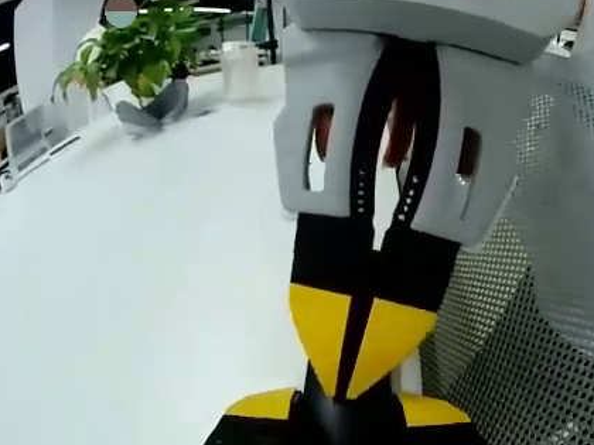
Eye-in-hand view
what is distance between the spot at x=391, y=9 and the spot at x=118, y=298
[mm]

Just about 230mm.

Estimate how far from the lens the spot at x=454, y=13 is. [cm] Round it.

Roughly 5cm.

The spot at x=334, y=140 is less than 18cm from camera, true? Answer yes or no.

Yes

